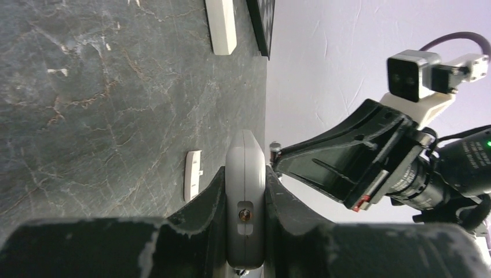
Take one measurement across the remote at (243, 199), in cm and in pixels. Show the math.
Physical size ≈ 1.4 cm
Opposite edges: (227, 199), (263, 199)
Size in the image = 263 - 227 = 36 px
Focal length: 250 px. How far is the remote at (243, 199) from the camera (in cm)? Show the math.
Depth = focal length · physical size / size in the image = 250 · 1.4 / 36 = 9.7 cm
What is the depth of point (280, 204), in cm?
8.8
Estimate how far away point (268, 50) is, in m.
0.573
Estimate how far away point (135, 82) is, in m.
0.158
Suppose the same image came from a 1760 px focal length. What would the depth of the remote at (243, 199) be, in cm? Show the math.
Depth = focal length · physical size / size in the image = 1760 · 1.4 / 36 = 68.4 cm
